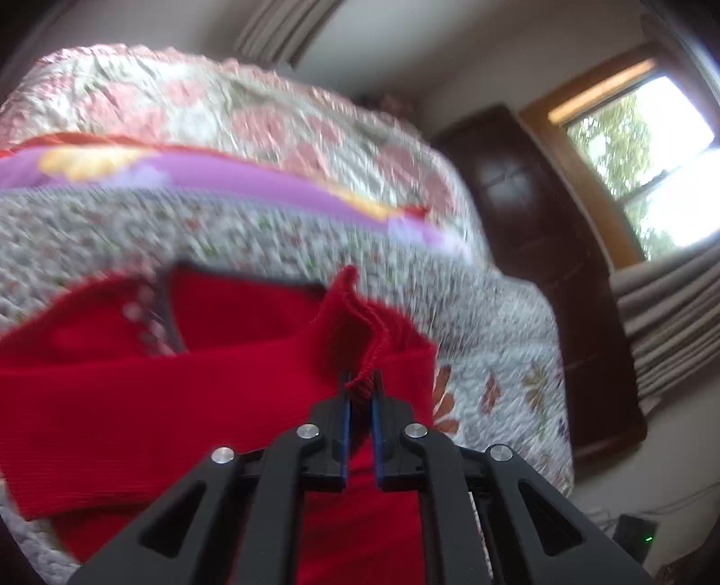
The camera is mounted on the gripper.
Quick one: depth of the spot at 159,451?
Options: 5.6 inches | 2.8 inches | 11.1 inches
5.6 inches
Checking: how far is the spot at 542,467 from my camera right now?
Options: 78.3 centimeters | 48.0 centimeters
48.0 centimeters
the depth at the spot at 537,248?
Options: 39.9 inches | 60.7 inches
39.9 inches
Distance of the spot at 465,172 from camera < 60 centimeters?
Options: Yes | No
No
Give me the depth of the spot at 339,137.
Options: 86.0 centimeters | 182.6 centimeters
86.0 centimeters
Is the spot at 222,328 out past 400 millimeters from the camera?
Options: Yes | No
No
